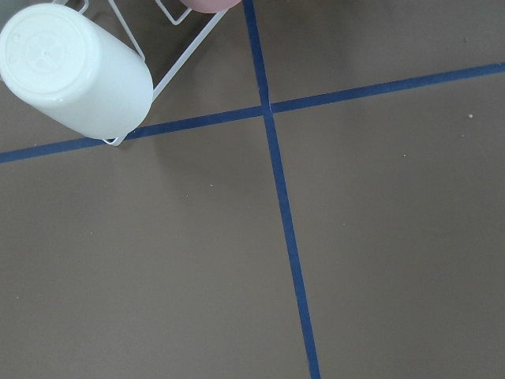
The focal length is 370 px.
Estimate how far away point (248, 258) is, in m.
0.361
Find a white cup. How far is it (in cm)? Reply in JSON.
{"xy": [61, 63], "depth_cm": 19.7}
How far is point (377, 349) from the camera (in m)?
0.363
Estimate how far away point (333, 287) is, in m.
0.362
